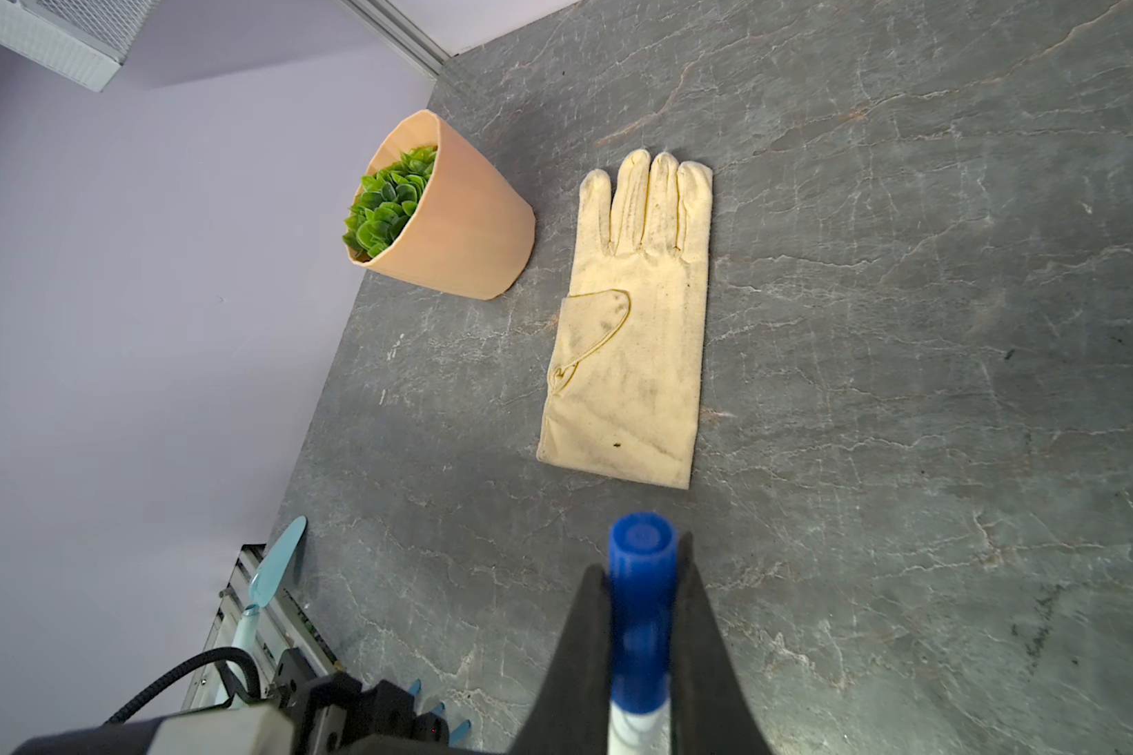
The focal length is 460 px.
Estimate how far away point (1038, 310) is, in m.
0.22
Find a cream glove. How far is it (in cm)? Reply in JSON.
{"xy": [633, 328], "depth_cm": 34.9}
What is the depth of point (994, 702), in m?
0.19
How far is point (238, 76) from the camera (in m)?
0.58
